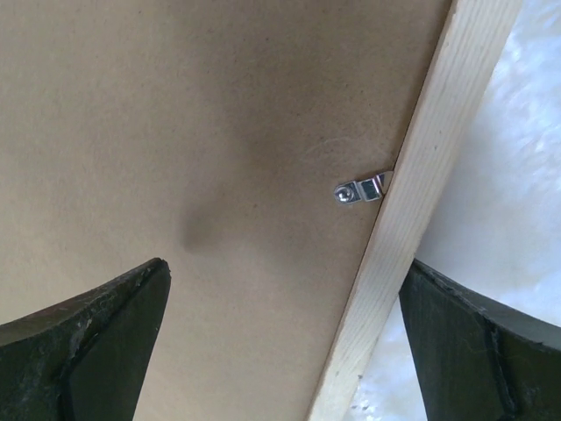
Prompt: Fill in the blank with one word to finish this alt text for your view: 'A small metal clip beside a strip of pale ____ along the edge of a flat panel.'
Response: Wood

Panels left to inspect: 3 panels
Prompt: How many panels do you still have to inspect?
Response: 3 panels

Prompt: Which sits closer to the camera, the spot at x=494, y=396 or the board at x=138, y=132, in this frame?
Response: the spot at x=494, y=396

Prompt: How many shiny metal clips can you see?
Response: I can see one shiny metal clip.

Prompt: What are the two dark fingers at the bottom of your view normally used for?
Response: Gripping and holding objects

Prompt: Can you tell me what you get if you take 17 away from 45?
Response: Taking 17 away from 45 leaves 28.

